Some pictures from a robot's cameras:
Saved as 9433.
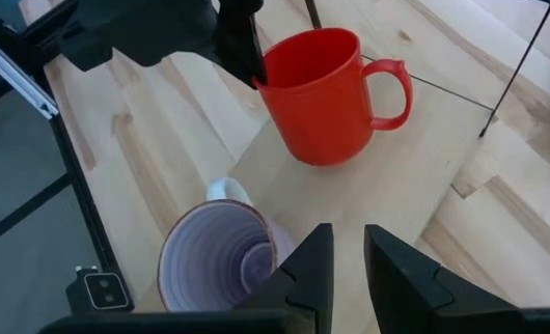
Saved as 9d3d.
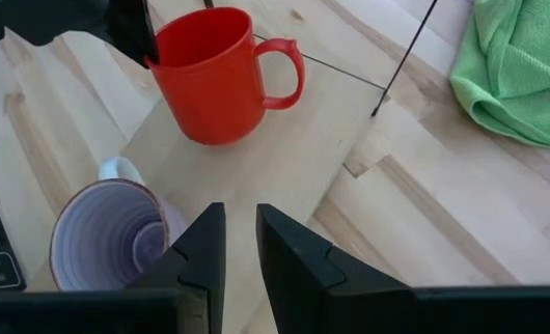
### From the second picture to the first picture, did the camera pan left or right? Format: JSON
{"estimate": "left"}

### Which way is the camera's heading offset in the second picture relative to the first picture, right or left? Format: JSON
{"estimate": "right"}

